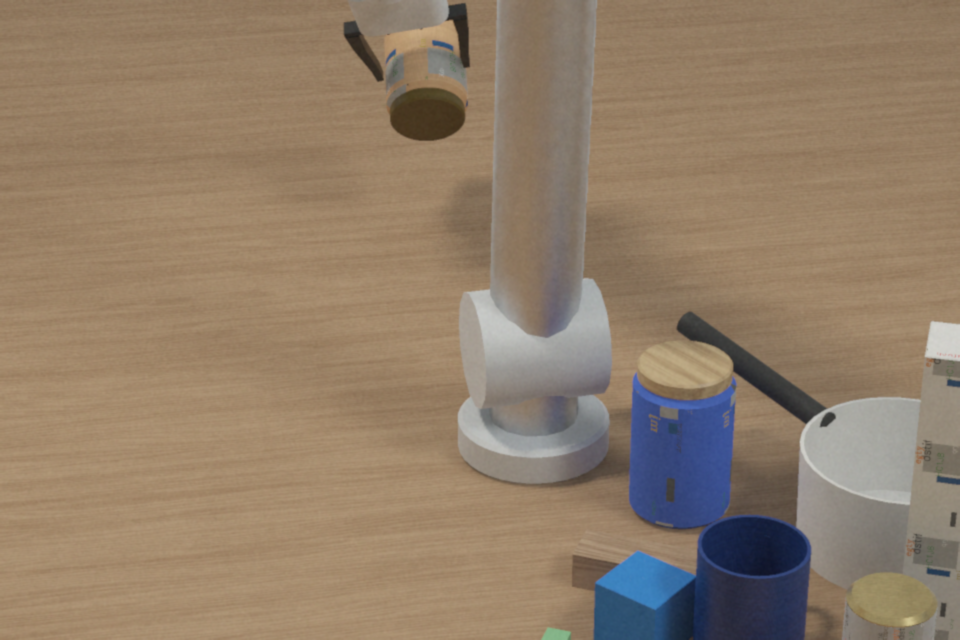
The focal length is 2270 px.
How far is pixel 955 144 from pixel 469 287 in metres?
0.67

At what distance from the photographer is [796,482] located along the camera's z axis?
2.02 m

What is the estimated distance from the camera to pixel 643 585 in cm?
177.6

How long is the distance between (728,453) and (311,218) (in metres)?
0.72

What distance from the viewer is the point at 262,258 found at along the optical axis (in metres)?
2.41

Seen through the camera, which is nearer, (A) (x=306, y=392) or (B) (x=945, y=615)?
(B) (x=945, y=615)

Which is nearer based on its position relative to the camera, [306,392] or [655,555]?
[655,555]

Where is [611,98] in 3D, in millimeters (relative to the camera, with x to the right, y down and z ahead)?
(162, -272, 2789)

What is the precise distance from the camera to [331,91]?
281.2cm

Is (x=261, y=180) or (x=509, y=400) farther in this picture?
(x=261, y=180)

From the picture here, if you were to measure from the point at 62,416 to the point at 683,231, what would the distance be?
2.374ft

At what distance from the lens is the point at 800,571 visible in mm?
1719

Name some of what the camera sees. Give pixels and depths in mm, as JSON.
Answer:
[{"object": "jar", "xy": [425, 82], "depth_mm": 2327}, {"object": "pot", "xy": [846, 456], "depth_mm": 1973}]

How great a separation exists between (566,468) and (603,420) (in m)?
0.06

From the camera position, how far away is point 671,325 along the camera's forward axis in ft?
7.46

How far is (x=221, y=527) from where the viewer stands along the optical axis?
6.415 ft

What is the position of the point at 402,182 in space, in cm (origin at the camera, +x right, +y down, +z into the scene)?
(-8.8, -15.6, 257.6)

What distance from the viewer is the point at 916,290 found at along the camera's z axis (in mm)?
2338
